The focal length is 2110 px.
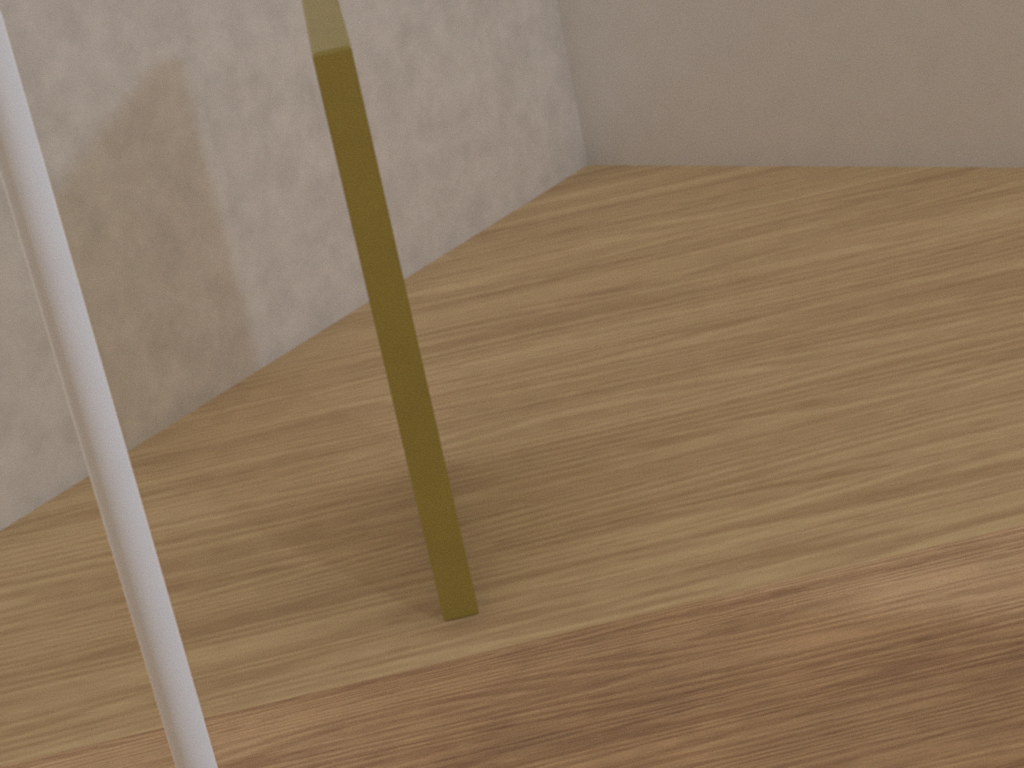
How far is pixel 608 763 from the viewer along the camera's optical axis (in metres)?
0.702

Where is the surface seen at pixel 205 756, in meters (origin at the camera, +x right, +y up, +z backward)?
(-0.069, -0.084, -0.477)

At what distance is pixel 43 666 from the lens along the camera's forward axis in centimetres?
284.5

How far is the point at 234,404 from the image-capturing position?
11.903 ft

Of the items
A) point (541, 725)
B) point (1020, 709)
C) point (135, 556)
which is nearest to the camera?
point (135, 556)

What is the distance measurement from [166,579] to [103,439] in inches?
103.32

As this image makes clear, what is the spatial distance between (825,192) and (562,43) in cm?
72.1

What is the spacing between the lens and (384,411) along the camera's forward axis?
11.360 feet

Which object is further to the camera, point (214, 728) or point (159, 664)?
point (214, 728)

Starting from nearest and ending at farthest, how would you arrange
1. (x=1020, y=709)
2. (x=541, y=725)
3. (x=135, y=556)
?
(x=135, y=556) → (x=1020, y=709) → (x=541, y=725)

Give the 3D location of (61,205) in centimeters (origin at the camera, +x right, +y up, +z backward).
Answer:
(-72.0, 28.5, -336.9)

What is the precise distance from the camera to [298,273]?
12.580 ft

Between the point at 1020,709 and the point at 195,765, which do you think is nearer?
the point at 195,765

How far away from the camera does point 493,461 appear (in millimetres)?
3188

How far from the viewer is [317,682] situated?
265.5 centimetres

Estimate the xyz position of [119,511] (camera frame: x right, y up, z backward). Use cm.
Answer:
(-8.4, -2.7, -45.3)

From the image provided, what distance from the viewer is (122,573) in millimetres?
459

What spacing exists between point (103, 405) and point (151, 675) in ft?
0.214

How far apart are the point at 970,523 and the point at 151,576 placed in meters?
2.350

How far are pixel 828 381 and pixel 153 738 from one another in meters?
2.524

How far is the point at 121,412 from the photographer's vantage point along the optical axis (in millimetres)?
3503
